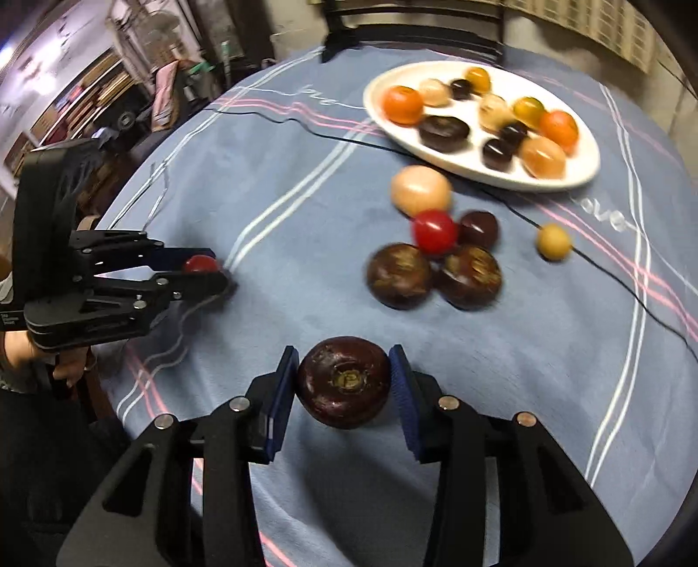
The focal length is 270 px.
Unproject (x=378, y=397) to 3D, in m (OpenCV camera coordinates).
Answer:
(0.013, 0.045, 0.100)

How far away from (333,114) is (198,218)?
19.9cm

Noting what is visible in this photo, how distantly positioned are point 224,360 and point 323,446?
0.292 feet

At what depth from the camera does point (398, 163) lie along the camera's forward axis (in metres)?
0.218

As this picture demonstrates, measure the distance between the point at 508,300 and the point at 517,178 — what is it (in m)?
0.085

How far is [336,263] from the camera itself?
18.6 cm

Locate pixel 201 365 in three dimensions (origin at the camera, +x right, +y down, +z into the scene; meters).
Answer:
(-0.105, 0.059, 0.168)

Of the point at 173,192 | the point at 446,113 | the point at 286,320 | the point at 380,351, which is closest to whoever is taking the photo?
the point at 380,351

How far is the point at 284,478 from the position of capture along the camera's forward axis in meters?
0.123

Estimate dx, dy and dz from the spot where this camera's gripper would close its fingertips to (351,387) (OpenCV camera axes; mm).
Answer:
(1, 4, -30)

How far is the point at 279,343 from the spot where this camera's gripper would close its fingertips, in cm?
5.7

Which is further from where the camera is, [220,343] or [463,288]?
[220,343]

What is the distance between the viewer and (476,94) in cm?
24.4

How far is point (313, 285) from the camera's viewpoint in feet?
0.593

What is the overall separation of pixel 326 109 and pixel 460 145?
186 millimetres

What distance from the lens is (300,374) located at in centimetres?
10.6

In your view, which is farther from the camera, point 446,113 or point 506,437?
point 446,113

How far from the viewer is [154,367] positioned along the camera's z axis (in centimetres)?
17.3

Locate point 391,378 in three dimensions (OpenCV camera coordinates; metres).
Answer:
(0.019, 0.039, 0.106)

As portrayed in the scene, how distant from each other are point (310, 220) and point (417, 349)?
12.9cm

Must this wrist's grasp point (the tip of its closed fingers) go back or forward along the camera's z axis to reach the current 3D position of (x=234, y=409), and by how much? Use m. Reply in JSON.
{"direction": "back", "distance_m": 0.059}

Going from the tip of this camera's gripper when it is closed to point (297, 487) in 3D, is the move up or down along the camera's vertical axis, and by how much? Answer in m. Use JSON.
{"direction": "down", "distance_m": 0.080}

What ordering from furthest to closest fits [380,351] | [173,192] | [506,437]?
[173,192], [380,351], [506,437]

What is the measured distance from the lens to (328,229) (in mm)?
202

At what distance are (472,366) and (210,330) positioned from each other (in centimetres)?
17.8

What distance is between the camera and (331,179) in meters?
0.227
